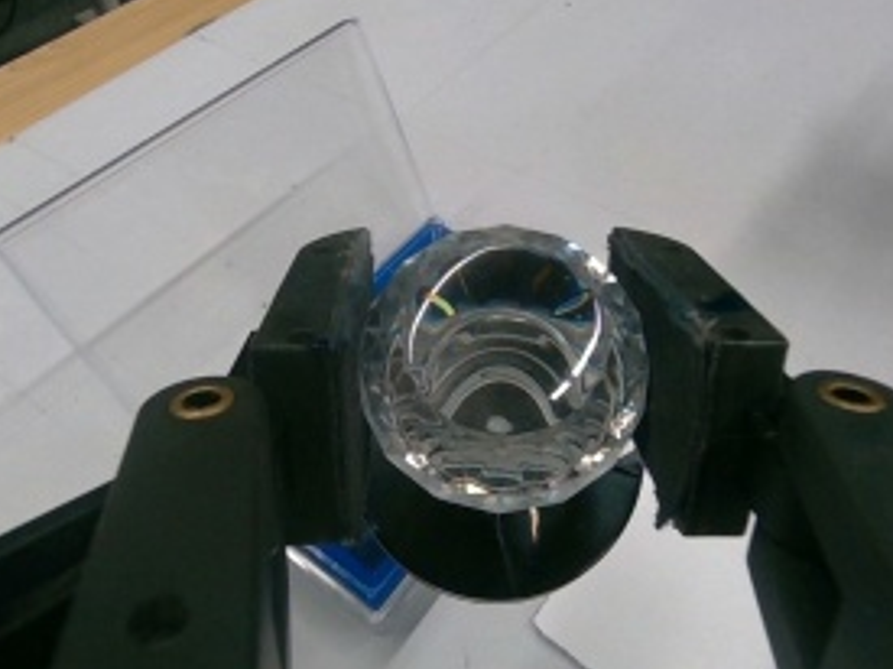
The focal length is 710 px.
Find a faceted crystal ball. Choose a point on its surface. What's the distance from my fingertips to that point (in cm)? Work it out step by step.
Where the fingertips would meet: at (486, 304), depth ≈ 10.8 cm
Faceted crystal ball: at (504, 342), depth ≈ 9.8 cm
Ahead = object depth − fingertip depth = 9.8 − 10.8 = -1.0 cm
Right of the fingertips ≈ 0.2 cm
Down from the fingertips ≈ 0.6 cm
Total distance = √(ahead² + right² + down²) = √((-1.0)² + 0.2² + 0.6²) = 1.2 cm
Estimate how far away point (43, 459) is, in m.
0.240
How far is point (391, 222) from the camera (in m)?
0.290
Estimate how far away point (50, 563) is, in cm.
7.1
